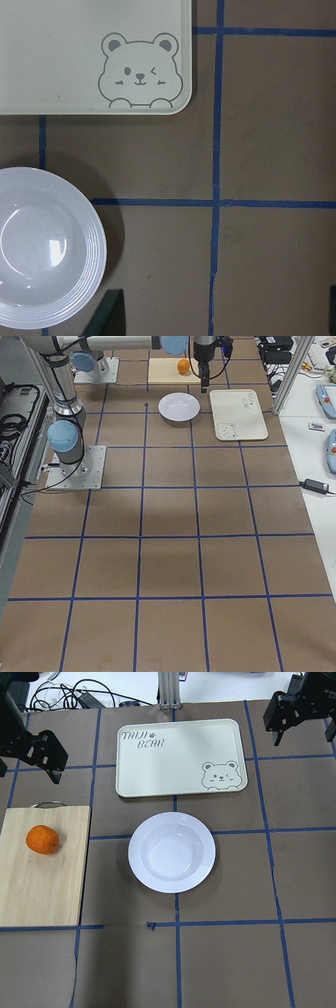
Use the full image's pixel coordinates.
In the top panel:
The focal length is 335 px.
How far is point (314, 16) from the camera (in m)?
0.458
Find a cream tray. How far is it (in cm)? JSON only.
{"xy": [53, 58], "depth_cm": 45.6}
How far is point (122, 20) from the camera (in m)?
0.453
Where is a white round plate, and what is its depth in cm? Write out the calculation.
Location: (28, 245)
Endpoints: (36, 169), (36, 329)
Apparent span = 329 − 169 = 160 px
Real span ≈ 22.3 cm
Depth = focal length × real span ÷ apparent span = 335 × 22.3 ÷ 160 = 46.7 cm
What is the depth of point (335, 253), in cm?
48.6
